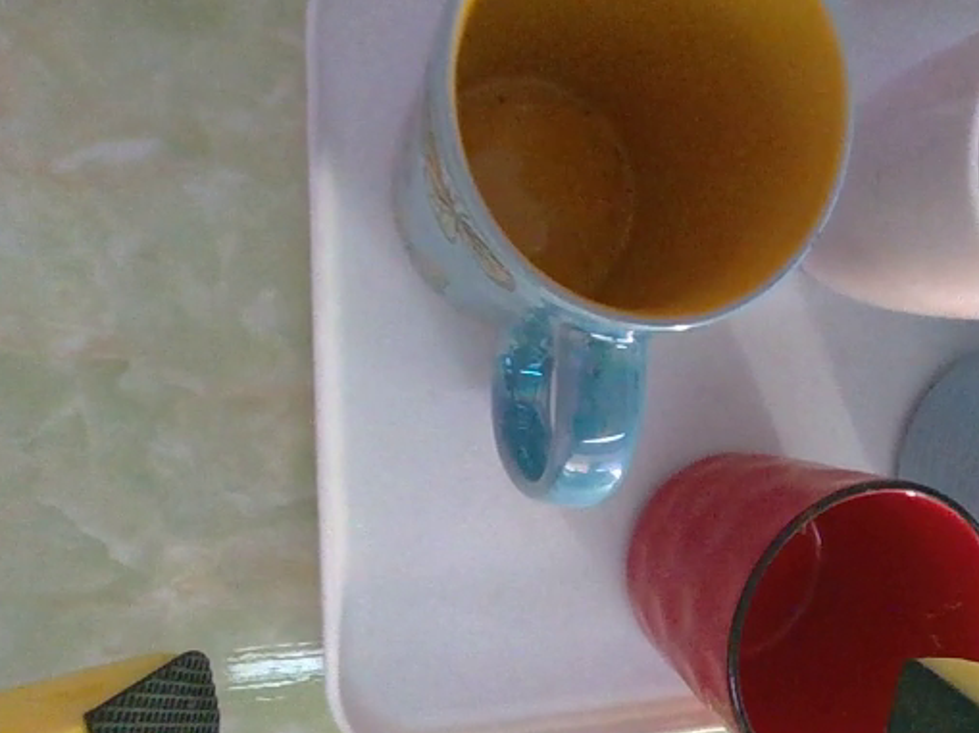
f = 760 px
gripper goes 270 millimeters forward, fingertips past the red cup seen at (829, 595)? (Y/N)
Y
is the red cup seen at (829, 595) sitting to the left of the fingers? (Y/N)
N
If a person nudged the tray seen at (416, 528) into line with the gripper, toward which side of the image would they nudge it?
right
